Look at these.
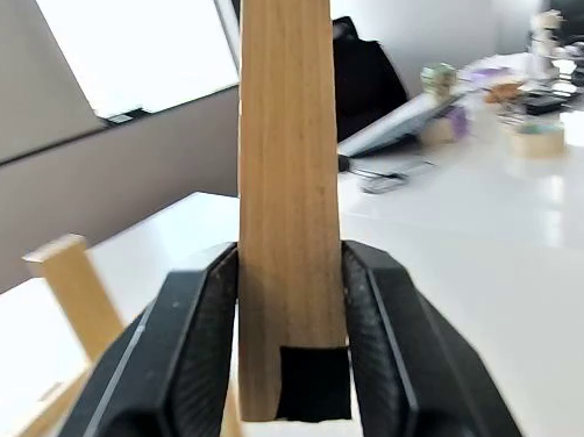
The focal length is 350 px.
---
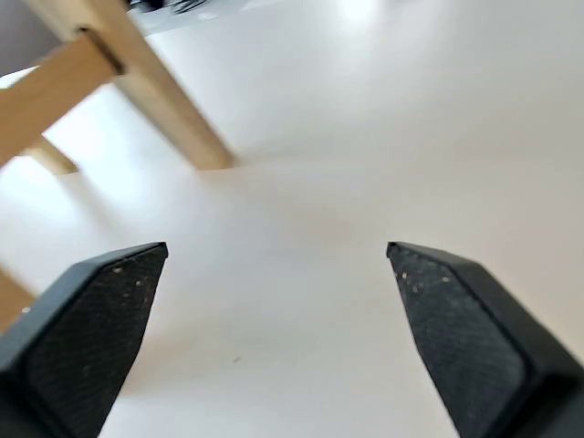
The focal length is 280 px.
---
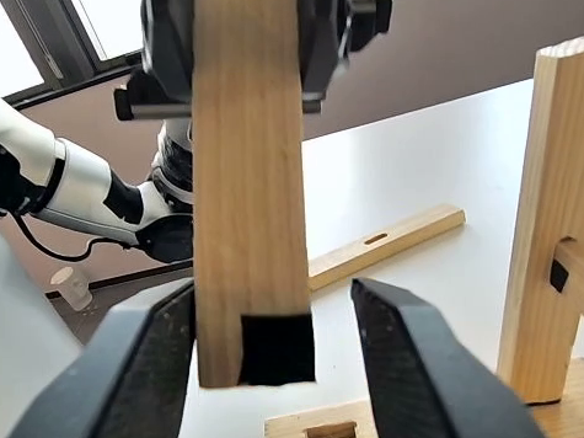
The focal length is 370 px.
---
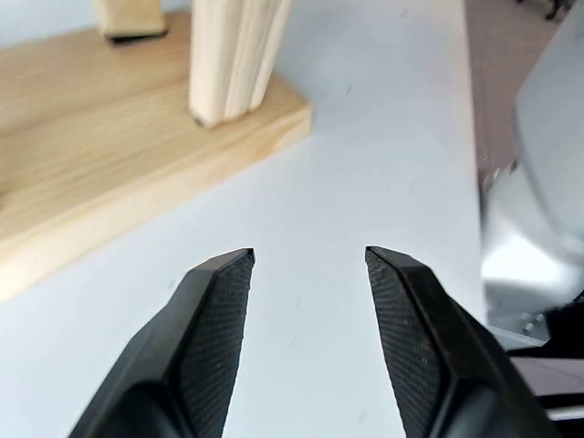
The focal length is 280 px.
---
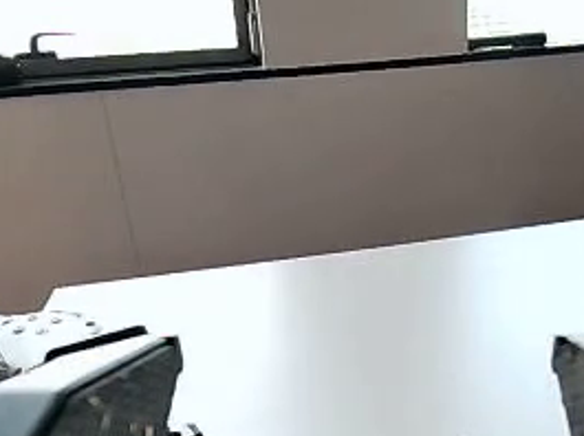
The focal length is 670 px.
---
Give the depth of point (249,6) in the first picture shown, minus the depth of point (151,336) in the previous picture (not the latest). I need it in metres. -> 0.051 metres
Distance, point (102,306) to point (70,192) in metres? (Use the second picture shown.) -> Roughly 0.285 metres
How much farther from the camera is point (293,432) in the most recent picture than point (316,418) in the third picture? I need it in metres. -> 0.235 metres
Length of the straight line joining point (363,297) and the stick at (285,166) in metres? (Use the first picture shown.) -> Roughly 0.044 metres
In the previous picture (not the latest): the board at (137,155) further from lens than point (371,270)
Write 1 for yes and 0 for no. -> 1
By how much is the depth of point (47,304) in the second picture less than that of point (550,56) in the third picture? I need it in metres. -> 0.114 metres
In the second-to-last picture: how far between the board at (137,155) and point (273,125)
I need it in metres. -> Roughly 0.085 metres
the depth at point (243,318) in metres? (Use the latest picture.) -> Roughly 0.720 metres
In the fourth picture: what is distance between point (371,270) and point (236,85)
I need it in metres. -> Roughly 0.136 metres
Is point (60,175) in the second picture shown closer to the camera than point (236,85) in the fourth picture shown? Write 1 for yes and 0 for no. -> 0
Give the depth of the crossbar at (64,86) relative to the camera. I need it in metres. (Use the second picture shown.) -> Roughly 0.170 metres
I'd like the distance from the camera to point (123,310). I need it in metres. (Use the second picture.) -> Roughly 0.075 metres
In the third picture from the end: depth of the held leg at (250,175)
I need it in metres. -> Roughly 0.111 metres
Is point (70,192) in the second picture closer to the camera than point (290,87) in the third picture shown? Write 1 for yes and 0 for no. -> 0
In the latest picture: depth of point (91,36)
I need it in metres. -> Roughly 1.576 metres
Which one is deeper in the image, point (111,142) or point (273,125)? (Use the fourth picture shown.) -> Point (273,125)
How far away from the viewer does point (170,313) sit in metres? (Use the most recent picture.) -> Roughly 0.749 metres
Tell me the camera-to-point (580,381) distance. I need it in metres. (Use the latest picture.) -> Roughly 0.087 metres
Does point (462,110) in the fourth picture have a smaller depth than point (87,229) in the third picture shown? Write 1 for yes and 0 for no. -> 1
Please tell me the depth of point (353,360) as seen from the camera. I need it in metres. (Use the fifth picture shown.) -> Roughly 0.596 metres
